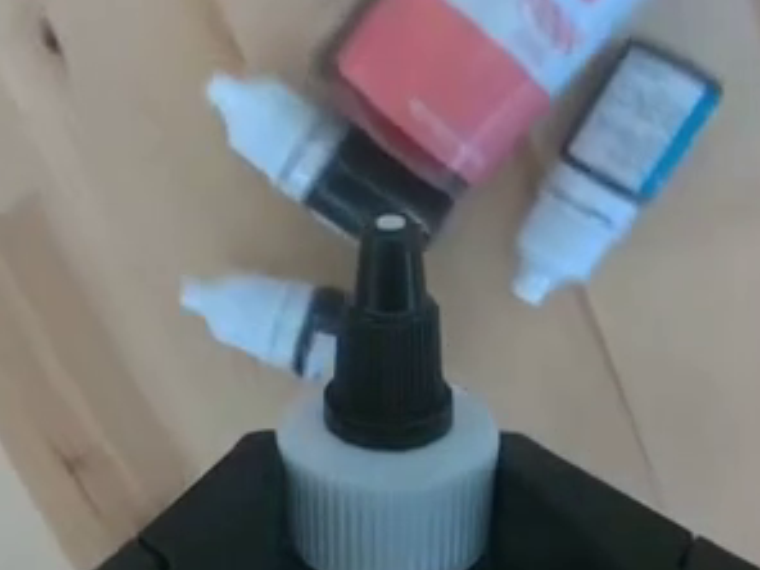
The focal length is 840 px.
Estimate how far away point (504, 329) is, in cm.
17.1
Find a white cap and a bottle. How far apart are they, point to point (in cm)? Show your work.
White cap: at (288, 134), depth ~ 14.8 cm
Bottle: at (638, 132), depth ~ 13.9 cm
Difference in the image plane ~ 5.9 cm
Depth difference = 14.8 - 13.9 = 0.9 cm
Distance = sqrt(difference in the image plane**2 + depth difference**2) = sqrt(5.9**2 + 0.9**2) = 6.0 cm
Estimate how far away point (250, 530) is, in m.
0.077
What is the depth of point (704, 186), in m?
0.157
